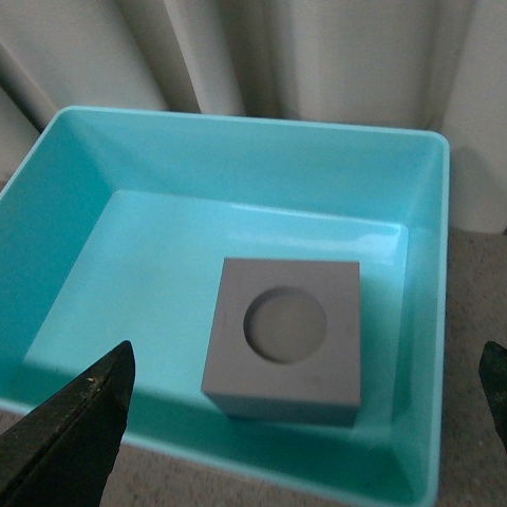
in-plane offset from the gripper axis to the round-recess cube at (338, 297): right: 37mm, down: 82mm
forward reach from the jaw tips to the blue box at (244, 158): 277mm
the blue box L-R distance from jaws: left: 26mm
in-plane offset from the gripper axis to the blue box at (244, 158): left: 26mm, down: 36mm
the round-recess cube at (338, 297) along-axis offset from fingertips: 138mm
